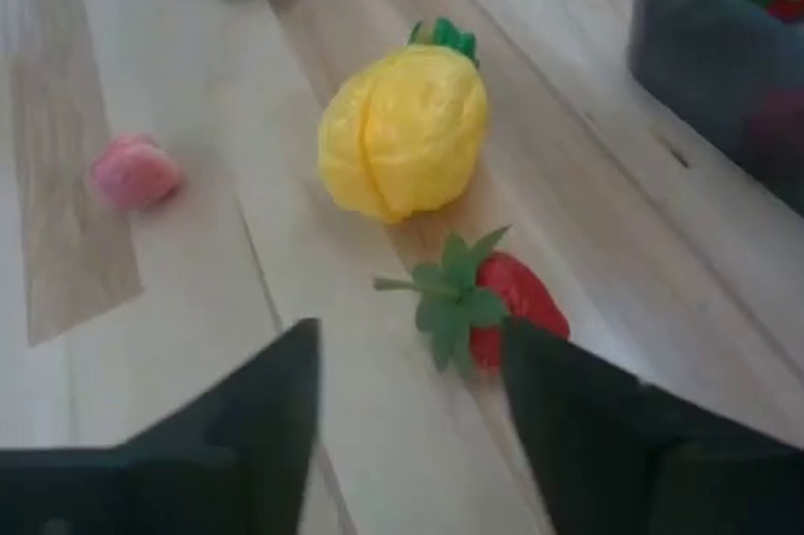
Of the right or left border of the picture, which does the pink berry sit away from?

right

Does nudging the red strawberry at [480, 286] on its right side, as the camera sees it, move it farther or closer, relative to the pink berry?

closer

